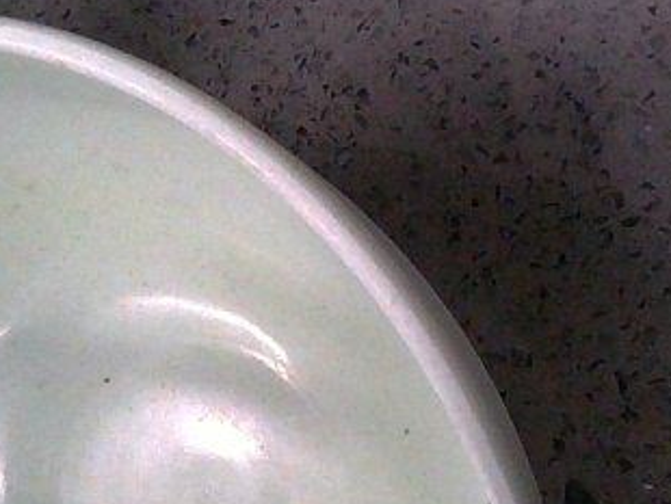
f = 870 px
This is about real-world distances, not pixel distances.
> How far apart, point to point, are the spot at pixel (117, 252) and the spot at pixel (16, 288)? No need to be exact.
2 centimeters
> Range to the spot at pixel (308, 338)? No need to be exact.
13 centimeters
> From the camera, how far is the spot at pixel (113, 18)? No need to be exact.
18 centimeters
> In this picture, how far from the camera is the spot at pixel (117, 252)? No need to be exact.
13 centimeters
